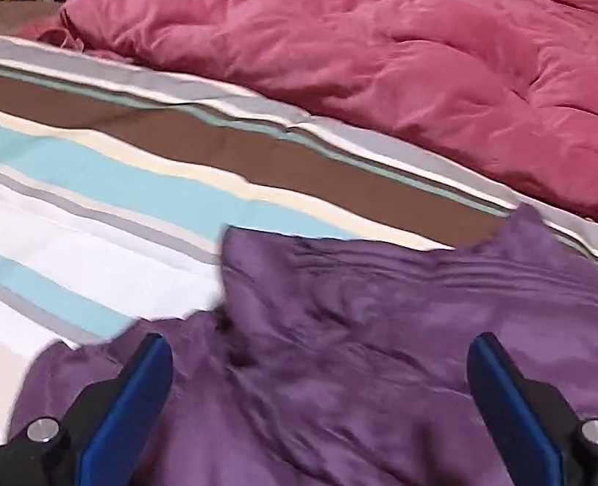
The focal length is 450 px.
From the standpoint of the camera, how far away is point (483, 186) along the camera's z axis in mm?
355

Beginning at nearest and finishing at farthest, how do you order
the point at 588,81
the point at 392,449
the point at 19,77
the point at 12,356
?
1. the point at 392,449
2. the point at 12,356
3. the point at 19,77
4. the point at 588,81

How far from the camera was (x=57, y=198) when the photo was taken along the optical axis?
10.02 inches

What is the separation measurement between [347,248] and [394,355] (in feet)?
0.214

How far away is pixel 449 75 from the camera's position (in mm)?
490

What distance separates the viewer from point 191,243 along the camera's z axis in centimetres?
25.0

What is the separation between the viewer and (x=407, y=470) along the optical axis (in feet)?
0.427

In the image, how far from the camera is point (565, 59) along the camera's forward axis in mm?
631

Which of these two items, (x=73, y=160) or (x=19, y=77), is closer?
(x=73, y=160)

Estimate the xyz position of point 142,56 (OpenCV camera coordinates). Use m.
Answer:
(-0.187, -0.218, 0.479)

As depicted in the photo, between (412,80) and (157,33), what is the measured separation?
306mm

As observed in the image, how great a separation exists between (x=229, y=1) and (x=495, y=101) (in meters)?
0.384

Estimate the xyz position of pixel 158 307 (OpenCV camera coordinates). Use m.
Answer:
(-0.070, 0.033, 0.218)

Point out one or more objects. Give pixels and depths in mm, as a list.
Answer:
- crumpled purple quilted garment (354, 437): 139 mm

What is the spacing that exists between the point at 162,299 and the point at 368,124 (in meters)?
0.310

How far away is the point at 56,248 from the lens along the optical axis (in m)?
0.230

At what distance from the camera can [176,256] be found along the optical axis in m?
0.242
